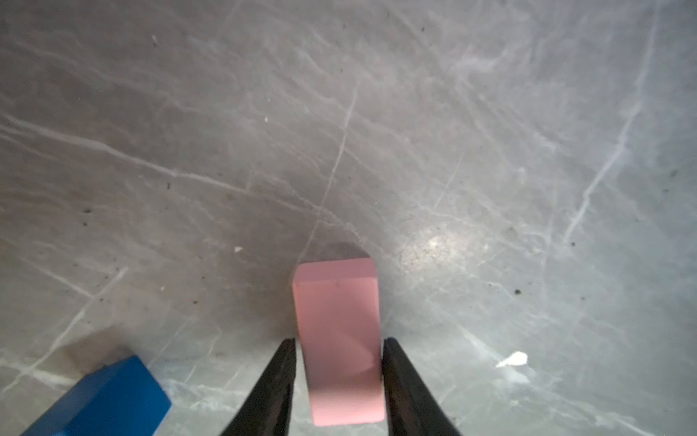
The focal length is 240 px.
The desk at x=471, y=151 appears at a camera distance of 8.7 centimeters.
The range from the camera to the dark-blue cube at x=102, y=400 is 9.1 centimeters.
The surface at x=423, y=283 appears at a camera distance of 10.0 centimeters.
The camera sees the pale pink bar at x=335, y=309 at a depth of 8.3 centimeters.
